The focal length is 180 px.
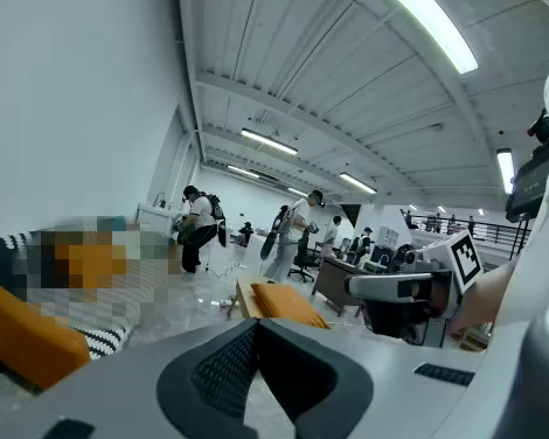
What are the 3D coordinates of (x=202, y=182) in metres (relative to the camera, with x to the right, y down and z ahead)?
(-1.877, -0.999, 4.395)

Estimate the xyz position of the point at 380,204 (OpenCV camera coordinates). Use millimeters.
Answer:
(2980, -443, 4672)

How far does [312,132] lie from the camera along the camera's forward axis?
3139mm

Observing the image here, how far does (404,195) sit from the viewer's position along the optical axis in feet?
13.253

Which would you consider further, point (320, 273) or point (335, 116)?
point (320, 273)

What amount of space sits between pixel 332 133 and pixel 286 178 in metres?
2.422

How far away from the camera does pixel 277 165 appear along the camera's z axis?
15.687ft

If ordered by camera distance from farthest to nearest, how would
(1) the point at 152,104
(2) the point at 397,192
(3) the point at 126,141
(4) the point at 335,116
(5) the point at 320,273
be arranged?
(2) the point at 397,192 → (5) the point at 320,273 → (4) the point at 335,116 → (1) the point at 152,104 → (3) the point at 126,141

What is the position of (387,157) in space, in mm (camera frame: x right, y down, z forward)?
(2151, -1208, 3052)

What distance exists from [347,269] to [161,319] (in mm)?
2336

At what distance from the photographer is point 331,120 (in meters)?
2.622

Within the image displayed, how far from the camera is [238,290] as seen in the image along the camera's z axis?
1350 millimetres

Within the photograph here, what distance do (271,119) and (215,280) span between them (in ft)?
9.562

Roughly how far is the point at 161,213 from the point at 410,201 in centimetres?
520.7

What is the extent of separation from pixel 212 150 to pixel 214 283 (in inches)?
146.91

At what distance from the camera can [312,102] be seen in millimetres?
2332

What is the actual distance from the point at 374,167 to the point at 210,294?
3998 millimetres

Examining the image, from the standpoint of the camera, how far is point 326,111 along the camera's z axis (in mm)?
2447

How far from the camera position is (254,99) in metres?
2.248

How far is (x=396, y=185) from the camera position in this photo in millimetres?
4013

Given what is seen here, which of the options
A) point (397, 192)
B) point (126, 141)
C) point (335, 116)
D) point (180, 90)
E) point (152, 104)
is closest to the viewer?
point (126, 141)

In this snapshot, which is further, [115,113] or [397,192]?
[397,192]

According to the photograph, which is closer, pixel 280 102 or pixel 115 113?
pixel 115 113
